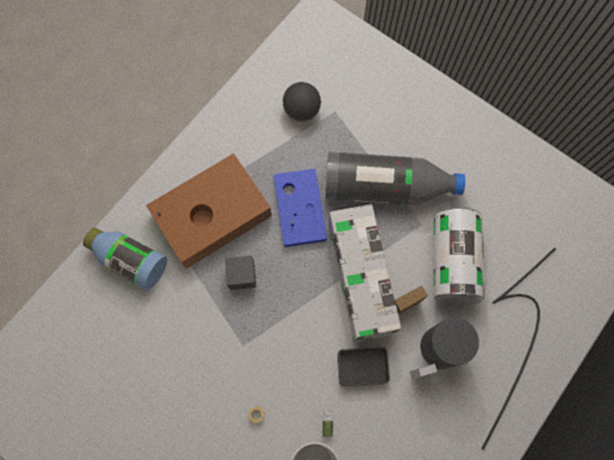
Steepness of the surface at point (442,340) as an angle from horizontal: 0°
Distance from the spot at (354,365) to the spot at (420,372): 0.099 m
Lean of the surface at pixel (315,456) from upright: 90°
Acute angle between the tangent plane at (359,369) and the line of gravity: 90°
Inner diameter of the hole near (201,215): 0.032 m
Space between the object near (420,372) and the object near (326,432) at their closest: 0.115 m
